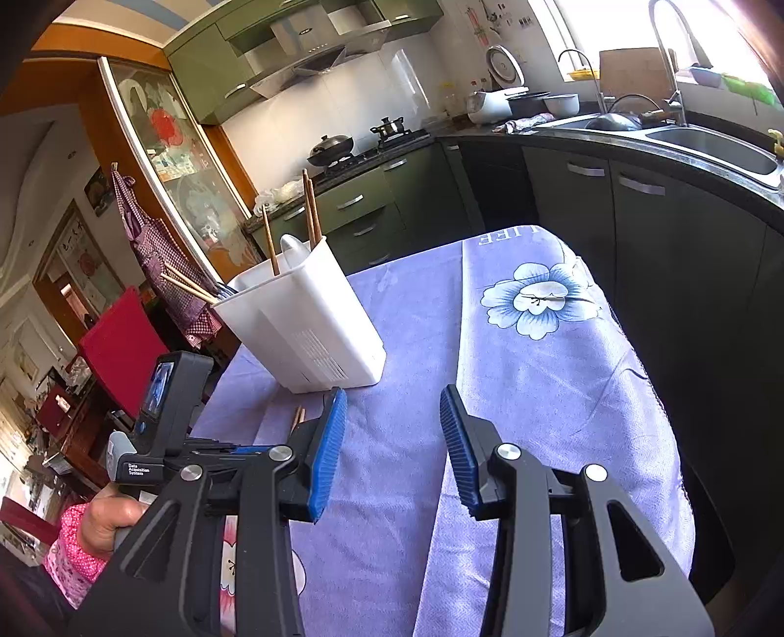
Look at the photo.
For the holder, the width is 18.2 cm.
